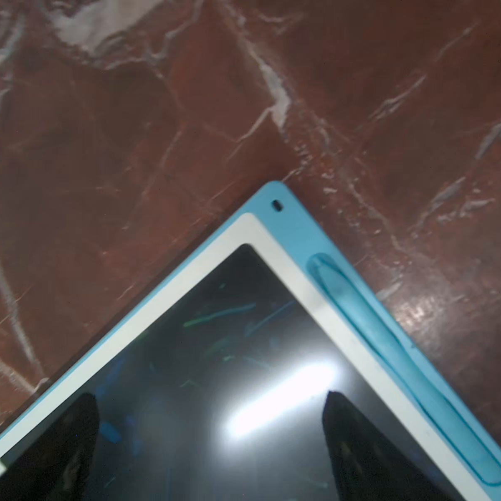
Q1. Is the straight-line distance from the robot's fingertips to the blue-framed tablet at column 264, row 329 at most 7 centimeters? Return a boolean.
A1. true

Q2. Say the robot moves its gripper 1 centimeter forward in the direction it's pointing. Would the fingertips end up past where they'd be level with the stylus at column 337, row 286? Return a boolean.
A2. false

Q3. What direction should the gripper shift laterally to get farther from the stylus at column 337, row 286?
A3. left

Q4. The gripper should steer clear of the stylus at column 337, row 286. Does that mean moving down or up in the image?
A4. down

